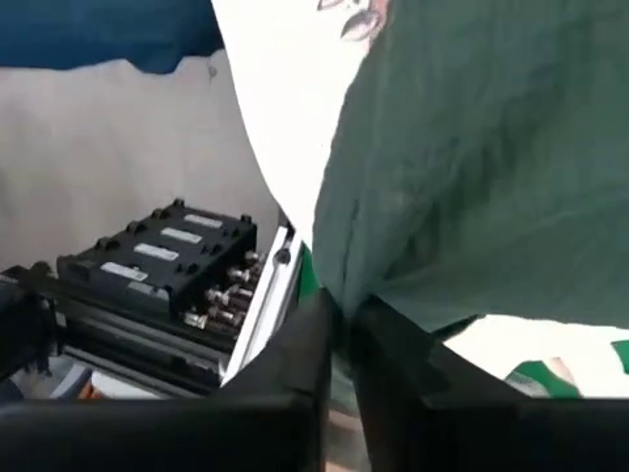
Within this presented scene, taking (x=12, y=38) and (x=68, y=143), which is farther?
(x=68, y=143)

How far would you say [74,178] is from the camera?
4.949ft

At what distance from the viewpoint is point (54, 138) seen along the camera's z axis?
1.479 m

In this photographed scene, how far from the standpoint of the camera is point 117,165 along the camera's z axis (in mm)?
1421

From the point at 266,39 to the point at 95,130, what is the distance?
1386mm

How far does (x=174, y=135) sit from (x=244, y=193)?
0.933 feet

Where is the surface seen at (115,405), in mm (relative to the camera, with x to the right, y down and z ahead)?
(-16, 14, 34)

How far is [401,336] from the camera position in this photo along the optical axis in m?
0.074

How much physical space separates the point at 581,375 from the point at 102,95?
1.484m

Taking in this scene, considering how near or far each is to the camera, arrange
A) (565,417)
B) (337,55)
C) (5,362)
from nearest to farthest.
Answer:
(565,417)
(337,55)
(5,362)

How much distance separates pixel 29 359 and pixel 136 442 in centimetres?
41.9

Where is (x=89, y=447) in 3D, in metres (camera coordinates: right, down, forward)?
(-0.019, 0.018, 0.034)

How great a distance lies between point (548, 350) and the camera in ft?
0.769

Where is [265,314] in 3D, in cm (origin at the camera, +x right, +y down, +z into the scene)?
(-3.1, 4.8, 26.3)

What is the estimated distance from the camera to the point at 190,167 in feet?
4.336

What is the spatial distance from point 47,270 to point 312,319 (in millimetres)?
400

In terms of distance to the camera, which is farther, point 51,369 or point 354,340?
point 51,369

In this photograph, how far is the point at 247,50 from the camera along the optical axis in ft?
0.821

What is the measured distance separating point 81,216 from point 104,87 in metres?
0.507

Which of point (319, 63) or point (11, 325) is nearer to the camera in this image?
point (319, 63)

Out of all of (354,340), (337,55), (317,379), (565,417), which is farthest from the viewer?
(337,55)

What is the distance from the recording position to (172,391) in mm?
361

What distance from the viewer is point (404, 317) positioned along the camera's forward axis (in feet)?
0.267
